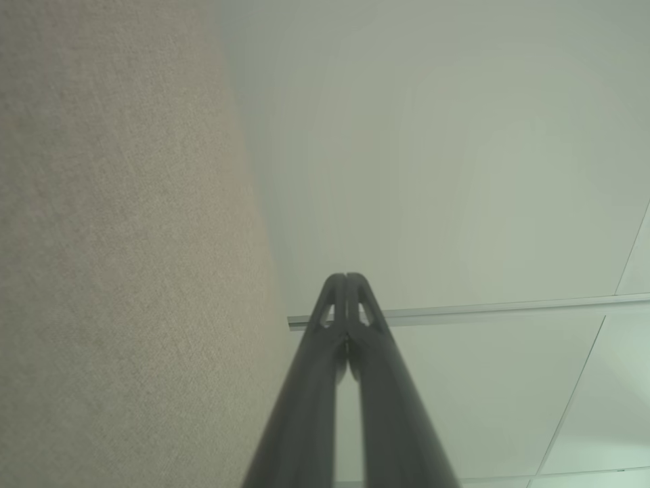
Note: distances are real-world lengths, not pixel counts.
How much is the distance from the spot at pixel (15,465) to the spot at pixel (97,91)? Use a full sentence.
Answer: Between the spot at pixel (15,465) and the spot at pixel (97,91), the distance is 187 millimetres.
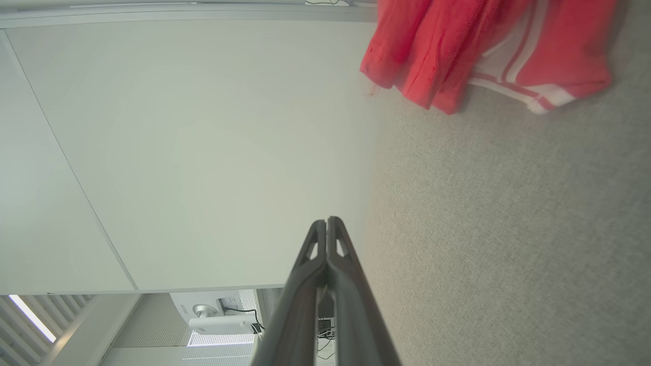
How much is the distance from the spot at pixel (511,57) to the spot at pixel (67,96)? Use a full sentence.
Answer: Between the spot at pixel (511,57) and the spot at pixel (67,96), the distance is 968 millimetres.
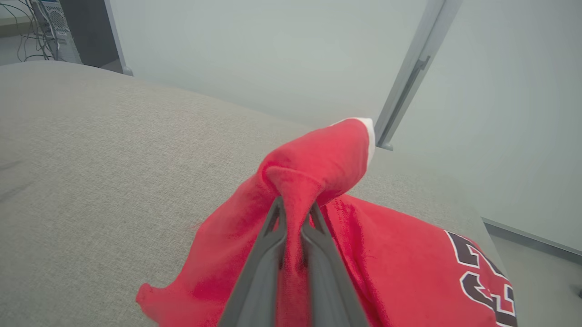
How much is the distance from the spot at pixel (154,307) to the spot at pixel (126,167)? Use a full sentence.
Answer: Between the spot at pixel (154,307) and the spot at pixel (126,167), the distance is 185 millimetres.
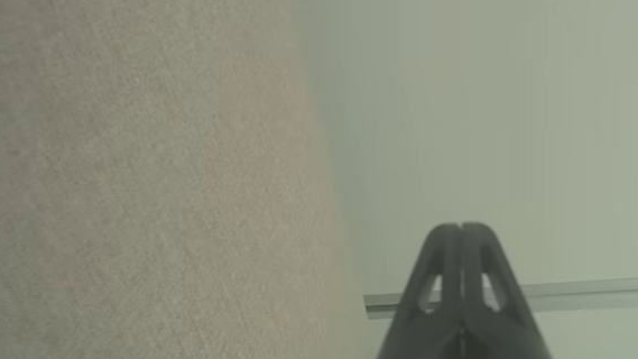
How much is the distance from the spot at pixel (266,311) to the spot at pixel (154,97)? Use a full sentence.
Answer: Between the spot at pixel (266,311) and the spot at pixel (154,97), the distance is 140 millimetres.
